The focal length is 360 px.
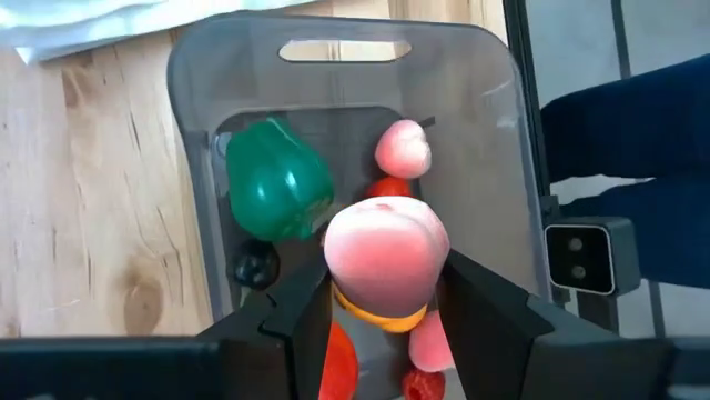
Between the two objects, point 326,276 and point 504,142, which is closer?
point 326,276

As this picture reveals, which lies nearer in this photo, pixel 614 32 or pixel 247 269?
pixel 247 269

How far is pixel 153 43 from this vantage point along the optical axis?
0.183m

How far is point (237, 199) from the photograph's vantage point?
0.508ft

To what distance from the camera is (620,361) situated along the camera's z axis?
0.042 meters

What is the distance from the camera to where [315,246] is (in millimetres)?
206

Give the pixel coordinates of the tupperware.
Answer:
(343, 50)

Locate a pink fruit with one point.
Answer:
[385,253]

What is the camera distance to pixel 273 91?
0.663 ft

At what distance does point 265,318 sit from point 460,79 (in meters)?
0.158

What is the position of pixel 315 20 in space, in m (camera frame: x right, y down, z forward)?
(-0.015, -0.066, 0.129)

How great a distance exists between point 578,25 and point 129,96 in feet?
6.045

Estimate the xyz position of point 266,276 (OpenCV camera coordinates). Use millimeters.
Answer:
(-44, 35, 174)

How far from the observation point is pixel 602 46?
1560 mm

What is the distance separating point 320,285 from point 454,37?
125 millimetres

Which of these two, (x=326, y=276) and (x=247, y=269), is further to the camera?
(x=247, y=269)

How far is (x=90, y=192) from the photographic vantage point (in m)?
0.169

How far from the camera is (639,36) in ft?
5.457

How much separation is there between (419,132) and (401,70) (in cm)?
5.8
